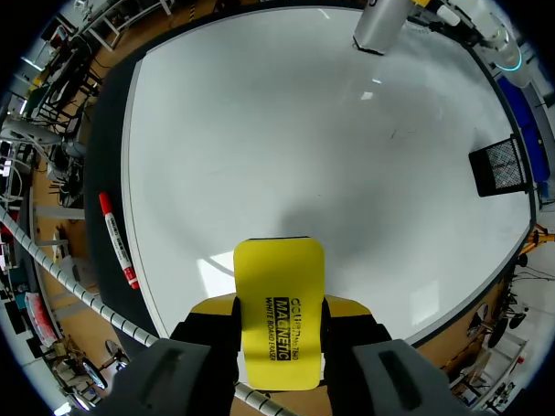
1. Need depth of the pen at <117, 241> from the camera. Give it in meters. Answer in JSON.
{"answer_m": 0.187}
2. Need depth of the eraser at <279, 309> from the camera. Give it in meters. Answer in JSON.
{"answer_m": 0.089}
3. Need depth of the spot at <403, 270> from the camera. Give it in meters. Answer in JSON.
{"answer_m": 0.172}
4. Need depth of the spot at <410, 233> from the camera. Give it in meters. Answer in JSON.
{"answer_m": 0.175}
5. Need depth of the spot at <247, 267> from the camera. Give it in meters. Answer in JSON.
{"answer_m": 0.094}
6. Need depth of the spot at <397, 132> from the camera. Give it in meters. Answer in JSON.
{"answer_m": 0.185}
